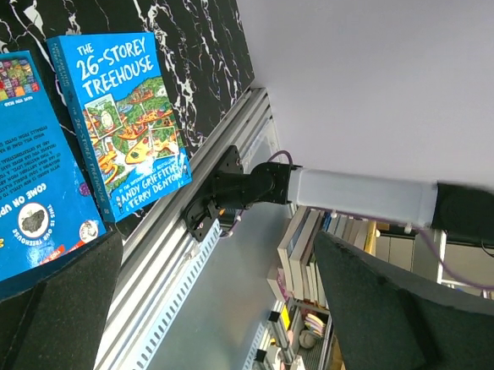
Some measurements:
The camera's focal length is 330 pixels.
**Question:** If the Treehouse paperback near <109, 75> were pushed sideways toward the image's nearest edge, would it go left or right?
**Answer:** Left.

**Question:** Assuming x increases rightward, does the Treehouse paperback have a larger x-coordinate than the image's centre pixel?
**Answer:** No.

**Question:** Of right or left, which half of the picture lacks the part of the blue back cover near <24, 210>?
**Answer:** Right.

